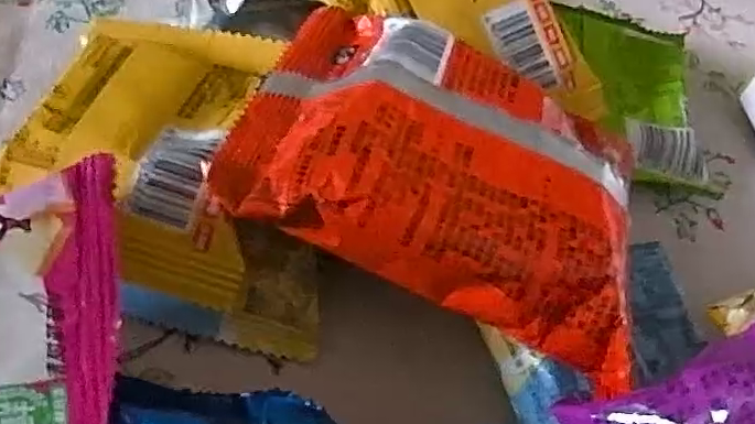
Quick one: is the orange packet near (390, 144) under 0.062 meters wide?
nope
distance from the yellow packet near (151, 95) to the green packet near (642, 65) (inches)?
roughly 6.5 inches
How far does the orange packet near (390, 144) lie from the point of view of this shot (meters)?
Roughly 0.170 meters.
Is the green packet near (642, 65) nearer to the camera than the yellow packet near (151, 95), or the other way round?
I'd say the yellow packet.
